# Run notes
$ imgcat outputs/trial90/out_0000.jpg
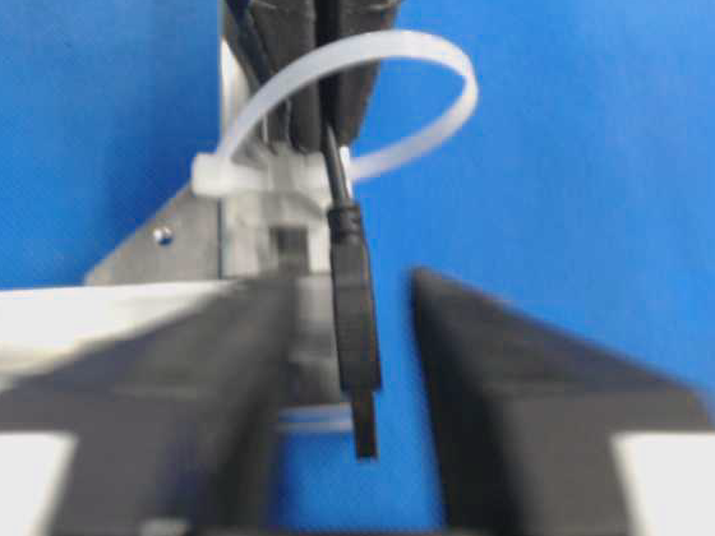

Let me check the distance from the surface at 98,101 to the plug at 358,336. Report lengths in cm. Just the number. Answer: 10.9
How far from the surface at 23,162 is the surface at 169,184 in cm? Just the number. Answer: 3.8
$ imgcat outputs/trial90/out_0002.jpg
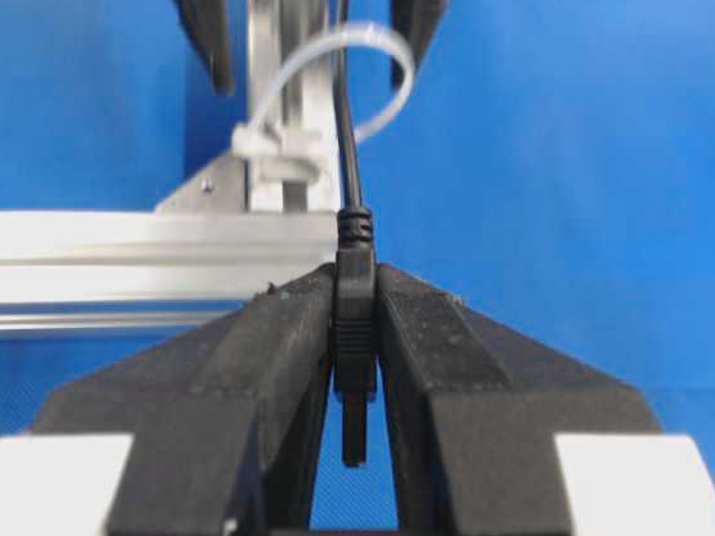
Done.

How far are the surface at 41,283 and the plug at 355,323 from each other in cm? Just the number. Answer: 12.8
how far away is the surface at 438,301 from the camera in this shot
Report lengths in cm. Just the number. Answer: 12.2
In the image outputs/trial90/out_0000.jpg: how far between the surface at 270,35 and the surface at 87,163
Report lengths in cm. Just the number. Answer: 8.4
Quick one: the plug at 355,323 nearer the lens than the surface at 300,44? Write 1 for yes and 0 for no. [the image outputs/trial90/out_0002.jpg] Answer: 1
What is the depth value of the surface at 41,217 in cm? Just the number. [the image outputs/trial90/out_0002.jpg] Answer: 24.2
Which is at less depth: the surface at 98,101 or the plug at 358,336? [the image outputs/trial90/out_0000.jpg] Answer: plug at 358,336
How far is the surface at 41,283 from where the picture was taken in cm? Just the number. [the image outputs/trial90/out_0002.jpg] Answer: 23.4
